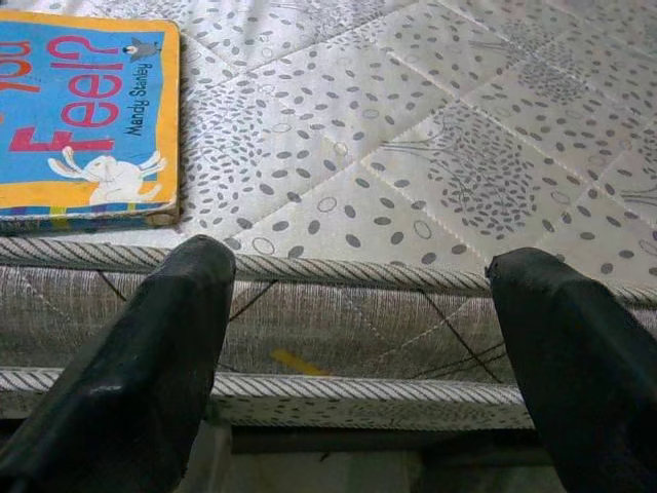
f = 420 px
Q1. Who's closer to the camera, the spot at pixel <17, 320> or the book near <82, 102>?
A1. the spot at pixel <17, 320>

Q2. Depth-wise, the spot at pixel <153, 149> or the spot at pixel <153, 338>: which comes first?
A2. the spot at pixel <153, 338>

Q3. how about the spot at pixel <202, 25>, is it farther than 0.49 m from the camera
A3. no

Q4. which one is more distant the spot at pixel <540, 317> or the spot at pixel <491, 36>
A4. the spot at pixel <491, 36>

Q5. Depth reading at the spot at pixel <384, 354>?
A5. ~0.199 m

